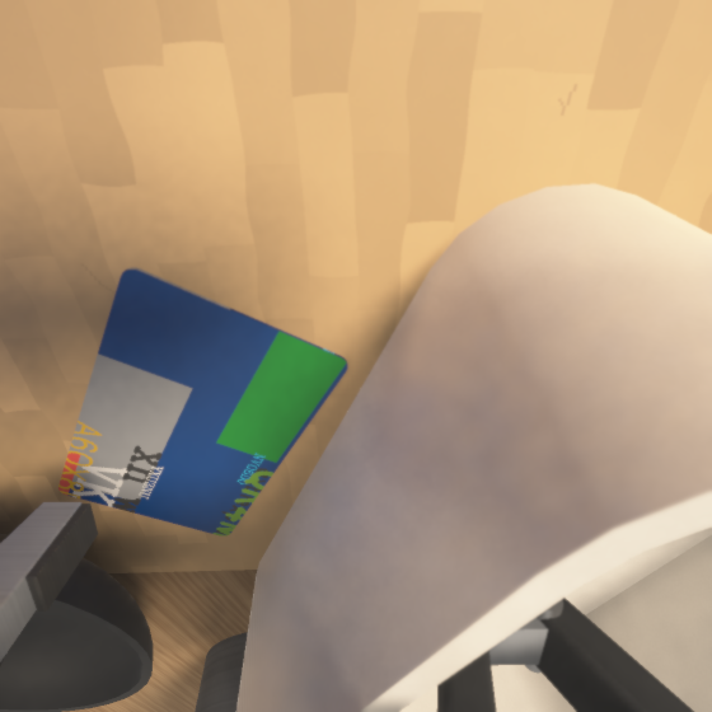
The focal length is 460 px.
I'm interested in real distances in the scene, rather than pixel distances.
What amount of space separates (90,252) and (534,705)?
232 millimetres

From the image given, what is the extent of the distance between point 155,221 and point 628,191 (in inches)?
3.64

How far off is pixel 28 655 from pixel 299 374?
6.99 inches

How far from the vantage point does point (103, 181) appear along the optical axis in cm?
8.5

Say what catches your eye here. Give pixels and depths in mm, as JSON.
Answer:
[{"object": "bin", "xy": [510, 471], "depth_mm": 54}, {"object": "card", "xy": [191, 406], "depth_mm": 119}, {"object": "bowl", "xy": [79, 649], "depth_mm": 183}]

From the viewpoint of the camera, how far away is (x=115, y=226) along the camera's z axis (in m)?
0.090

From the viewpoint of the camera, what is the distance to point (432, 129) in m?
0.081

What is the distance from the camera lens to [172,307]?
101mm

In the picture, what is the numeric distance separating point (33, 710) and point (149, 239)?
0.650ft

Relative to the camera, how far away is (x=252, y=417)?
12.2cm

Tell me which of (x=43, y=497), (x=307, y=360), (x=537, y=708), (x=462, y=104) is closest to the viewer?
(x=462, y=104)

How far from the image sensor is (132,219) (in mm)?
90

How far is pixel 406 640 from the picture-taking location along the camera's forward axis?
0.063 metres

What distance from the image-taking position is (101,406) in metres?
0.118

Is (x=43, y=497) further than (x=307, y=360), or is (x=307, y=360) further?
(x=43, y=497)

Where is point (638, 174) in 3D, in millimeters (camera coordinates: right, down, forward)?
(54, -34, 87)

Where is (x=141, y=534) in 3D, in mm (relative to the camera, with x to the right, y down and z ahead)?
(-72, 60, 155)

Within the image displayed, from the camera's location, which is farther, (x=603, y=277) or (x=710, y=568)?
(x=710, y=568)
